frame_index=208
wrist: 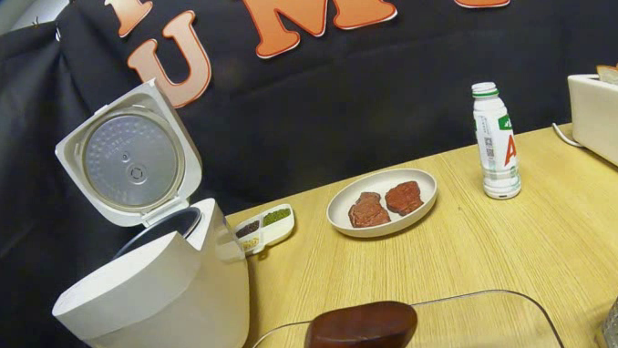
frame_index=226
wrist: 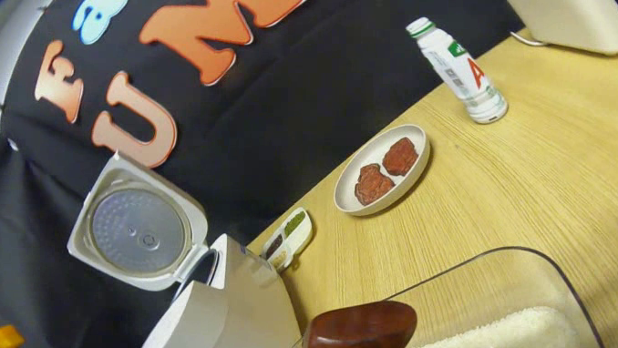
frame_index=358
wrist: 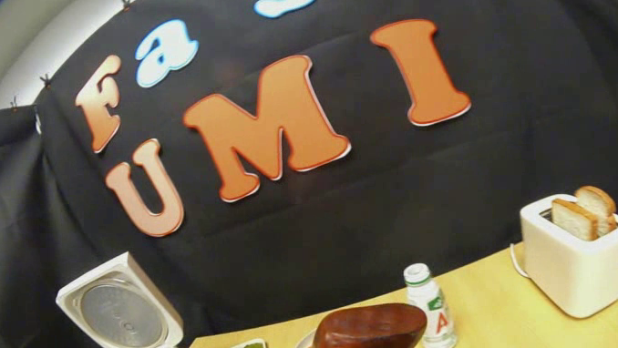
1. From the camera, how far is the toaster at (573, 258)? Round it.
Around 0.27 metres.
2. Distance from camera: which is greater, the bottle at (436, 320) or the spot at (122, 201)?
The spot at (122, 201).
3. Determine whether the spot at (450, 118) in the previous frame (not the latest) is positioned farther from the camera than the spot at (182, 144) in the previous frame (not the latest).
No.
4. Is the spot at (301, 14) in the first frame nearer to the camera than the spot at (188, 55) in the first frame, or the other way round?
The spot at (301, 14) in the first frame.
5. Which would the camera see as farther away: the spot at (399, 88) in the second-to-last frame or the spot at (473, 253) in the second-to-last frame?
The spot at (399, 88) in the second-to-last frame.
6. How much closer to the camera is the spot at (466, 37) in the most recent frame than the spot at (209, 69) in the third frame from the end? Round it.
0.16 metres.
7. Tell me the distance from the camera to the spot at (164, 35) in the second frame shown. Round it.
Around 0.63 metres.
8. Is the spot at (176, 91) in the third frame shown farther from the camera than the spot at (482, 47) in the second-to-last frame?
Yes.
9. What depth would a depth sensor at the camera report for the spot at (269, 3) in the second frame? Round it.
Around 0.60 metres.
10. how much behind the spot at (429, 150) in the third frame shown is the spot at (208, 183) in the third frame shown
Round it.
Around 0.12 metres.
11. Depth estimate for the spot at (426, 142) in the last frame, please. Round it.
Around 0.66 metres.
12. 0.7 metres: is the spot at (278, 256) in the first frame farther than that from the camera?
No.
